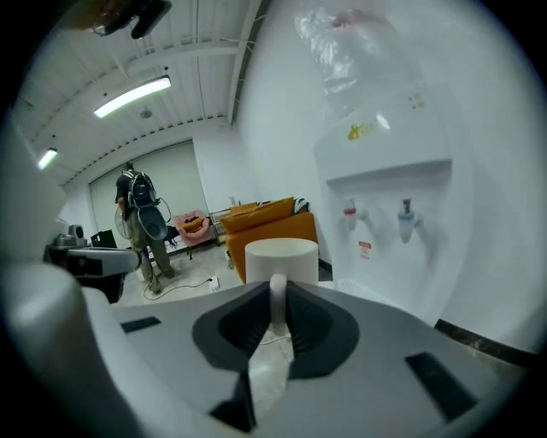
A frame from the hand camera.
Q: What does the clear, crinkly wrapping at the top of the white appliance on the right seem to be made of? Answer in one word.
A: Plastic
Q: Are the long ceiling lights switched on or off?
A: The long ceiling lights are switched on.
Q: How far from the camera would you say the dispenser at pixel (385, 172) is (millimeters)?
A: Approx. 163 mm.
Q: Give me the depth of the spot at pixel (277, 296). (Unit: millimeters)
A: Approx. 99 mm.
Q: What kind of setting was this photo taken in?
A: It was taken indoors, in a room with white walls.
